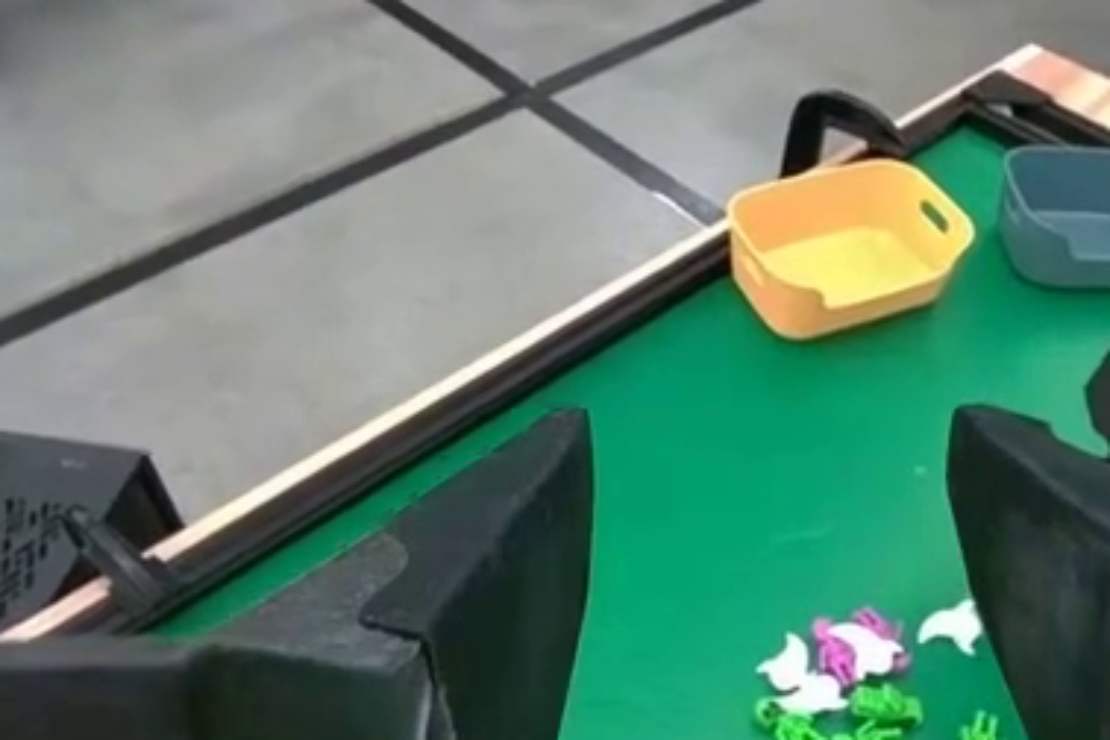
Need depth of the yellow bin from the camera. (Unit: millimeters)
715mm

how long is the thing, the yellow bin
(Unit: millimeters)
169mm

